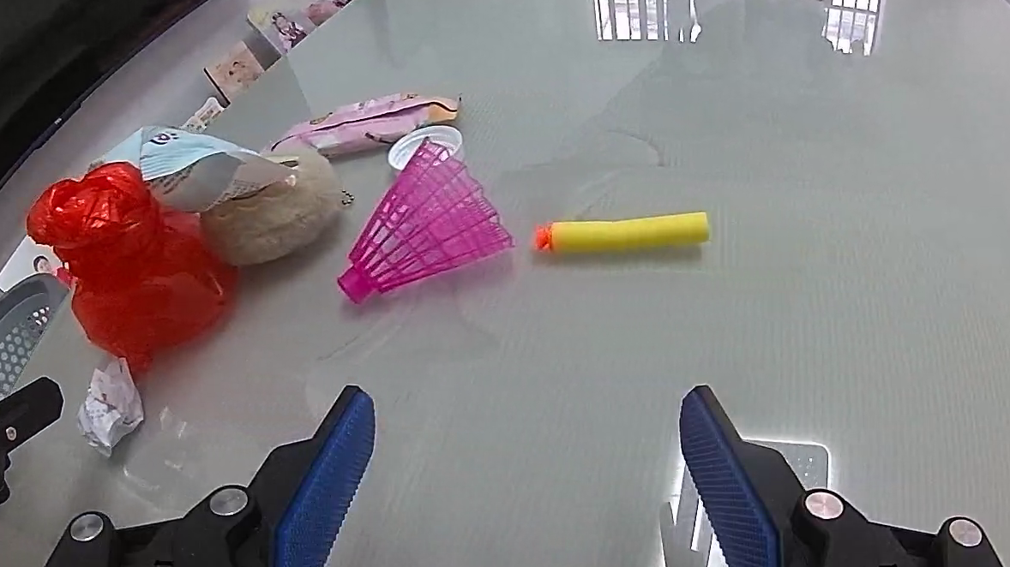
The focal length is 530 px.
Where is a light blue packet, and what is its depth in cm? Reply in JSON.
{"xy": [200, 171], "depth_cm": 17.6}
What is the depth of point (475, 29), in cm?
40.4
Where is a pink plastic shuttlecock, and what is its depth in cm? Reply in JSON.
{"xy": [431, 227], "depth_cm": 20.2}
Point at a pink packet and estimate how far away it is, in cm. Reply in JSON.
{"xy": [363, 124], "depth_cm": 28.8}
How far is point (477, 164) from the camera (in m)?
0.27
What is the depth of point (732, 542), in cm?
7.8
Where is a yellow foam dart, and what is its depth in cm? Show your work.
Location: (628, 235)
Edge pixels: (534, 241), (709, 228)
Size in pixels = √((709 − 534)² + (241 − 228)²) = 175 px
True size ≈ 7.1 cm
Depth = focal length × true size / size in pixels = 530 × 7.1 / 175 = 21.5 cm
